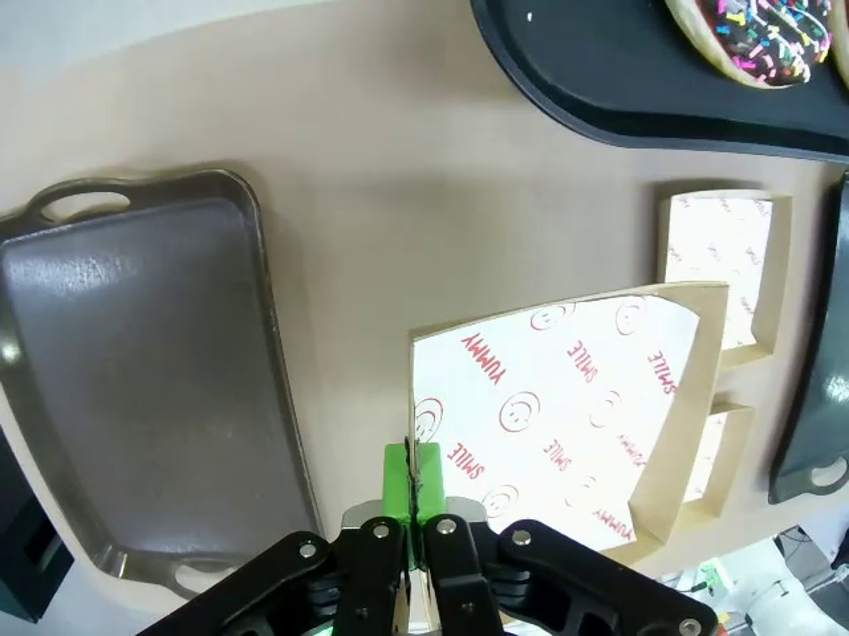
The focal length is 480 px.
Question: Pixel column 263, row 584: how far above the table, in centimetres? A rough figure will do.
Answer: ~26 centimeters

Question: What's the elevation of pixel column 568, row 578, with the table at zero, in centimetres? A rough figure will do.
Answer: ~26 centimeters

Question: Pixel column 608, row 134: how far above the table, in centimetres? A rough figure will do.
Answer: ~3 centimeters

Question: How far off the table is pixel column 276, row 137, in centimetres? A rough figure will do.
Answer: ~0 centimeters

